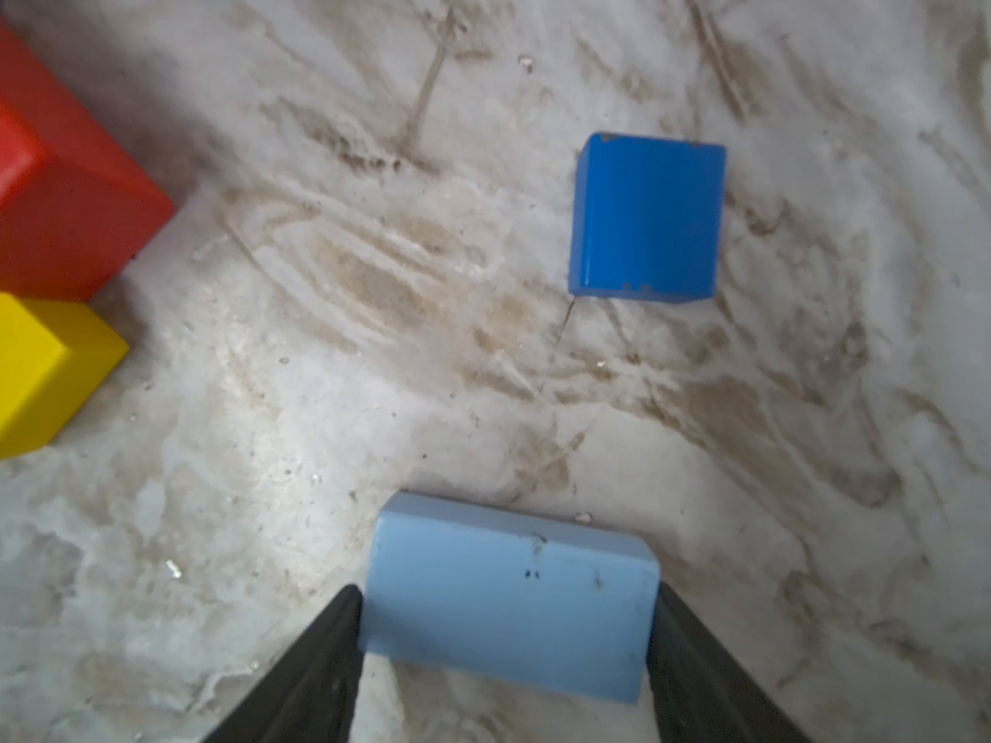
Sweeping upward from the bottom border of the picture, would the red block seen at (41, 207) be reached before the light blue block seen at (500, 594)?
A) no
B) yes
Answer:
A
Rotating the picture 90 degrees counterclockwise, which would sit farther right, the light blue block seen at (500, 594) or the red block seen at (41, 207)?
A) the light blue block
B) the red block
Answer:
A
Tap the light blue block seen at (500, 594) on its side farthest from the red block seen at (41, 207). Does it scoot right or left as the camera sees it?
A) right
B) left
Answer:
B
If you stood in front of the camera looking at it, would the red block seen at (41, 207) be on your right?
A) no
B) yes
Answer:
B
